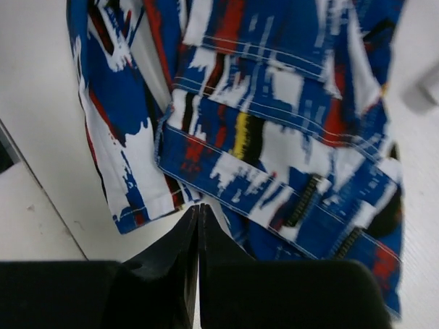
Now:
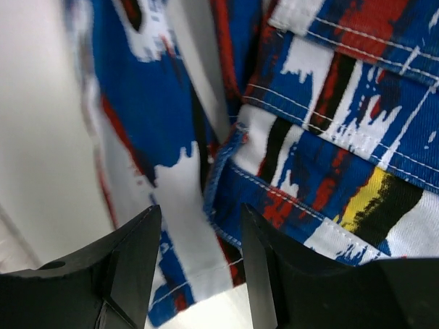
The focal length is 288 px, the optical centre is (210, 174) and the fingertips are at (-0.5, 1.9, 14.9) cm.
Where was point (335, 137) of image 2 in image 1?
[216, 98]
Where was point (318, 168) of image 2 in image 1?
[213, 119]
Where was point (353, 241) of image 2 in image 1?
[241, 164]
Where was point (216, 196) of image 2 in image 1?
[159, 147]
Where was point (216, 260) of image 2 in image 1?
[164, 192]
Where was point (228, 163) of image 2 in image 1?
[164, 124]
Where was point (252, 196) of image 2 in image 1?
[179, 142]
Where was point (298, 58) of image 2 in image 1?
[198, 59]
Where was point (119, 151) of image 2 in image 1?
[101, 124]
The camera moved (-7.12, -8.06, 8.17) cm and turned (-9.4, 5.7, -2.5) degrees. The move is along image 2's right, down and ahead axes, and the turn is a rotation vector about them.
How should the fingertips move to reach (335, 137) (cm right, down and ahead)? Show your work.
Match in image 1: (216, 98)
Lens distortion: small
Corrected for the turn = (216, 98) rotated by (9.4, -5.7, 2.5) degrees = (191, 44)
Disparity in x = 191 - 335 = -144 px
Pixels from centre = 191 - 210 = -19 px
Depth = (focal length * move right - pixels from centre * move ahead) / disparity = (288 * (-7.12) - (-19) * 8.17) / (-144) = (-2050.56 - (-155.23)) / (-144) = -1895.33 / (-144) = 13.2 cm
Right of the camera = (x - centre x) * depth / focal length = (335 - 210) * 13.2 / 288 = 5.7 cm
Down from the camera = (y - centre y) * depth / focal length = (137 - 174) * 13.2 / 288 = -1.7 cm
Offset = (right, down, depth) - fingertips = (5.7, -1.7, 13.2) - (-0.5, 1.9, 14.9) = (6.2, -3.6, -1.7) cm
Between the fingers? no
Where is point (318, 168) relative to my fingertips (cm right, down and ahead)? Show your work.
Match in image 1: (213, 119)
Lens distortion: small
Corrected for the turn = (213, 119) rotated by (9.4, -5.7, 2.5) degrees = (187, 67)
Disparity in x = 187 - 318 = -131 px
Pixels from centre = 187 - 210 = -23 px
Depth = (focal length * move right - pixels from centre * move ahead) / disparity = (288 * (-7.12) - (-23) * 8.17) / (-131) = (-2050.56 - (-187.91)) / (-131) = -1862.65 / (-131) = 14.2 cm
Right of the camera = (x - centre x) * depth / focal length = (318 - 210) * 14.2 / 288 = 5.3 cm
Down from the camera = (y - centre y) * depth / focal length = (168 - 174) * 14.2 / 288 = -0.3 cm
Offset = (right, down, depth) - fingertips = (5.3, -0.3, 14.2) - (-0.5, 1.9, 14.9) = (5.8, -2.2, -0.7) cm
Between the fingers? no
